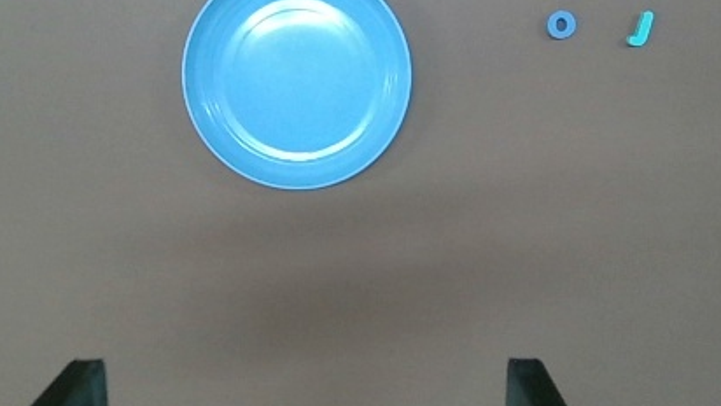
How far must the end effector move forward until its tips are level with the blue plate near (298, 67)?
Estimated 44.2 cm.
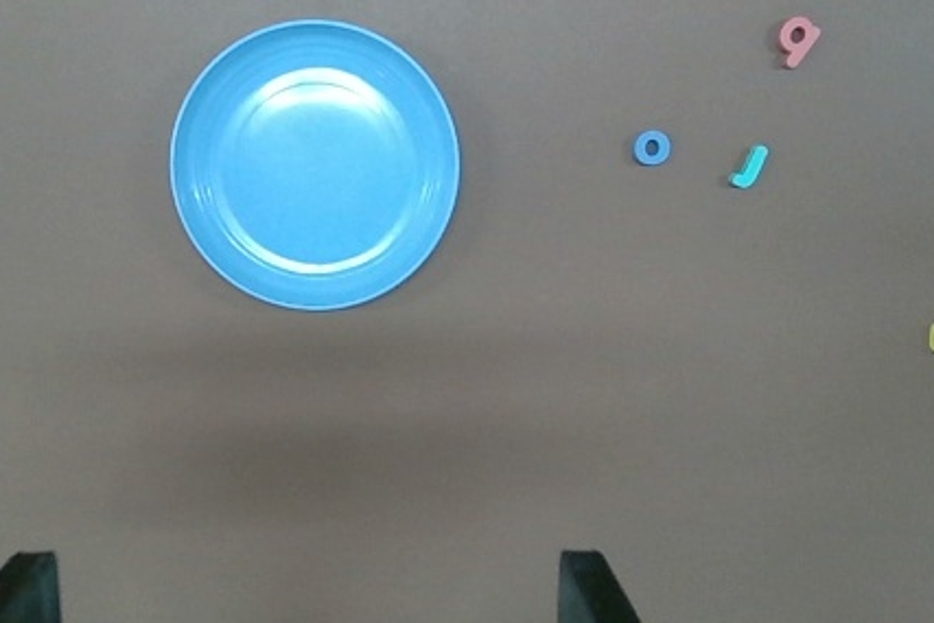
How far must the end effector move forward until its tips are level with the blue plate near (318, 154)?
Estimated 43.9 cm.
